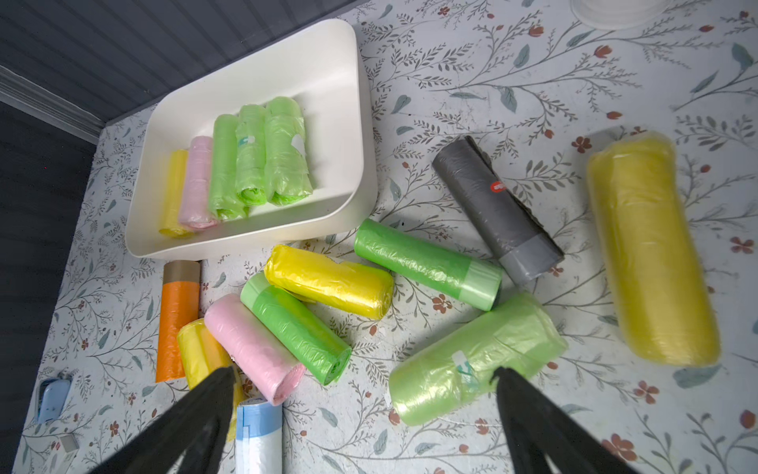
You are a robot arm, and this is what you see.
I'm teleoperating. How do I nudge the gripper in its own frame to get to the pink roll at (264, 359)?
Left by 11.1 cm, down by 15.2 cm, forward by 13.4 cm.
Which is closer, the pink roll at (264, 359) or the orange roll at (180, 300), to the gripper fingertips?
The pink roll.
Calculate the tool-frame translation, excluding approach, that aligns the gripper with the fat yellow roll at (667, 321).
Right by 21.1 cm, down by 4.8 cm.
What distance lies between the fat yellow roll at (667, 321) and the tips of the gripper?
23.1 cm.
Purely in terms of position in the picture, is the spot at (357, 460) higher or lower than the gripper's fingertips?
Lower.
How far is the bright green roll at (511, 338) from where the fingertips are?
16.7 cm.
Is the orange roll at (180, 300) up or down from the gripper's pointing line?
Down.
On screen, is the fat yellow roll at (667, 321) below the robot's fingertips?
No.
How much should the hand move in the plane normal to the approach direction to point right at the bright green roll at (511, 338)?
Right by 11.5 cm, down by 7.8 cm.
